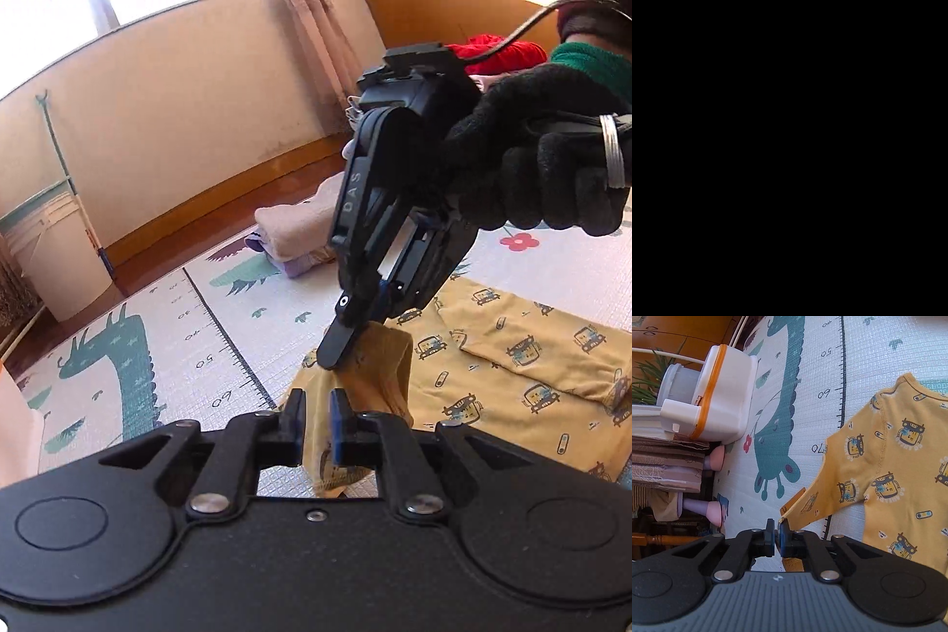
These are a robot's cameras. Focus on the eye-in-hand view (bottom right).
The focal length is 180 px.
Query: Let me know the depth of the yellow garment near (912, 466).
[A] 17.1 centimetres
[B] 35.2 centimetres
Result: [A] 17.1 centimetres
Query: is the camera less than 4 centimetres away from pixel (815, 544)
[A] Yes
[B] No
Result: [B] No
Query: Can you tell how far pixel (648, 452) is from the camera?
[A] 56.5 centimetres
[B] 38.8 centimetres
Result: [A] 56.5 centimetres
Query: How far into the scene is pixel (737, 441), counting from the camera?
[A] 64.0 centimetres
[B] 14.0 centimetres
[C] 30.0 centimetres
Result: [A] 64.0 centimetres
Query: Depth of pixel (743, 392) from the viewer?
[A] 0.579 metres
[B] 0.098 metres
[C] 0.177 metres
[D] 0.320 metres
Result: [A] 0.579 metres
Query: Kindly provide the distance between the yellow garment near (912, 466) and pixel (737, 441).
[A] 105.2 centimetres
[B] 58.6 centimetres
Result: [B] 58.6 centimetres
